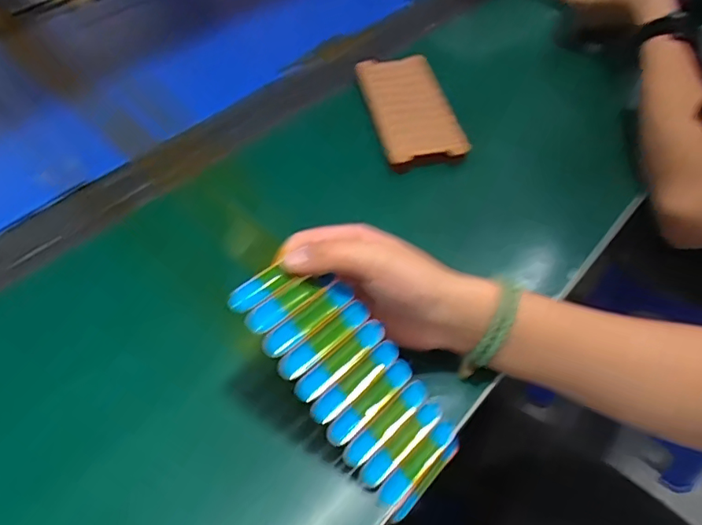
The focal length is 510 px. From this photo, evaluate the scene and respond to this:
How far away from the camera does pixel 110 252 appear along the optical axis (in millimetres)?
448

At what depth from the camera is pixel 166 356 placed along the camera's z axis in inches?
18.64

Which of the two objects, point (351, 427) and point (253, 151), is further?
point (253, 151)

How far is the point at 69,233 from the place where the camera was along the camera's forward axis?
1.443 ft

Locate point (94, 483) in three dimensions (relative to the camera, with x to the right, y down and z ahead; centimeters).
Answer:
(-23.5, 20.3, 47.1)

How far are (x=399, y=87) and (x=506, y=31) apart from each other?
254 millimetres

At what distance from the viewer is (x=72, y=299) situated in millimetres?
453

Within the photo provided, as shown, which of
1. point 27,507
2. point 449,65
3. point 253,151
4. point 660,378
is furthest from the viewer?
point 449,65

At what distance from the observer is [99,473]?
47.2 cm

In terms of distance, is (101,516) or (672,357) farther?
(101,516)

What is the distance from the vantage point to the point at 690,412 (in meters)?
0.340

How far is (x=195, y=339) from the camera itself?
0.471 metres

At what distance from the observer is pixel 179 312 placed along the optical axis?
0.465 m

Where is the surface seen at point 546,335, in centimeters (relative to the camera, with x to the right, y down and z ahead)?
(12.9, 4.9, 33.9)

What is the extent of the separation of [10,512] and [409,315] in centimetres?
40.5

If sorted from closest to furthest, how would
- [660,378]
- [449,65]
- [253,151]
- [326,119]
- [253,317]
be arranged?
1. [253,317]
2. [660,378]
3. [326,119]
4. [253,151]
5. [449,65]

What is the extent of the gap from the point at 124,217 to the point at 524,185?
52.5 cm

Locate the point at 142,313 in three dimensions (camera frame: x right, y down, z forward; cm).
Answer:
(-18.8, 4.6, 46.4)

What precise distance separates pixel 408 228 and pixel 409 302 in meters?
0.589

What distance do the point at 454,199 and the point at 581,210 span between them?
0.183 metres

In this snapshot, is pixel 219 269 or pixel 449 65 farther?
pixel 449 65

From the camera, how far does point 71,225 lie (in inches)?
17.24

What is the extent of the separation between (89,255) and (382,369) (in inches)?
11.31
